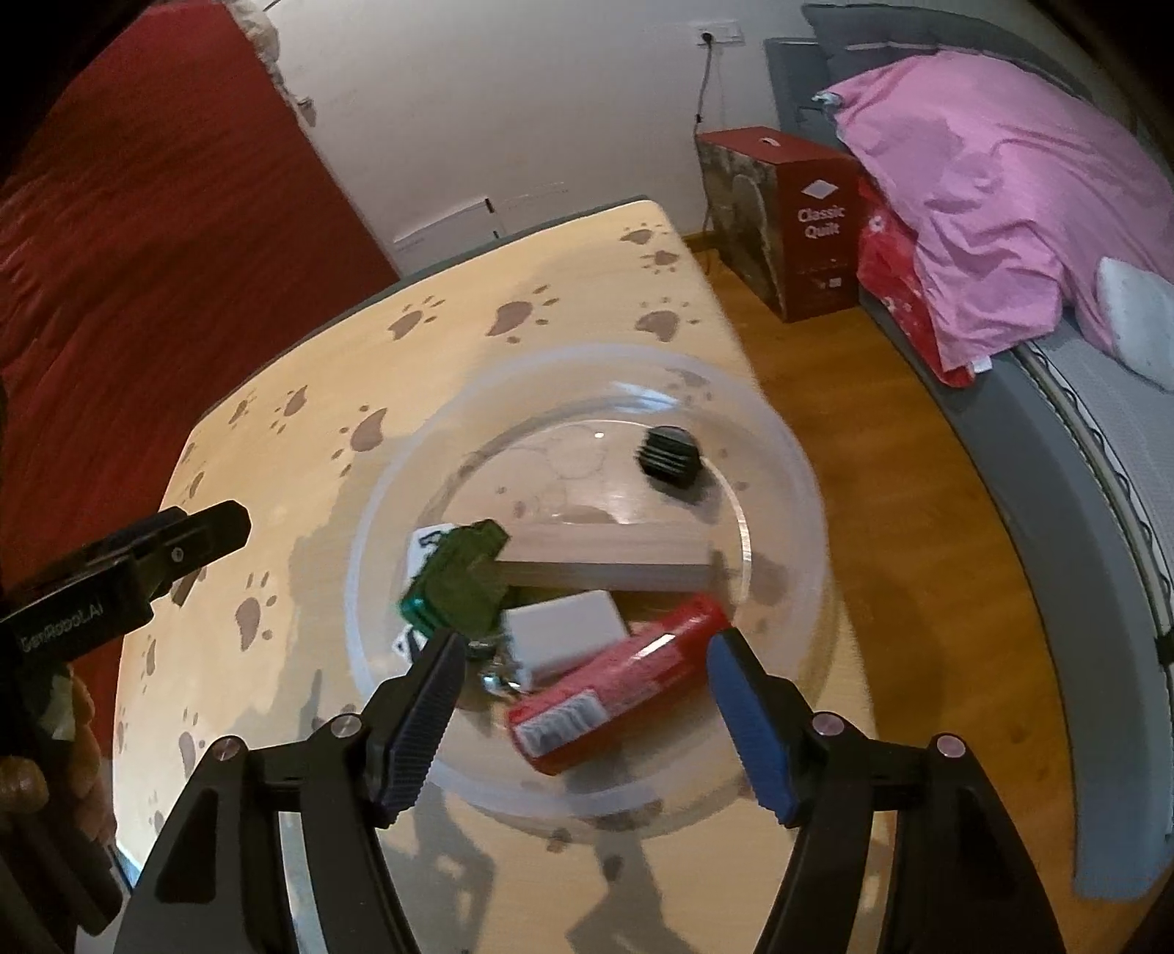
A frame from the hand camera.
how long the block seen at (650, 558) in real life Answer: 9.1 centimetres
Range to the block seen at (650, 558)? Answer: 17.8 centimetres
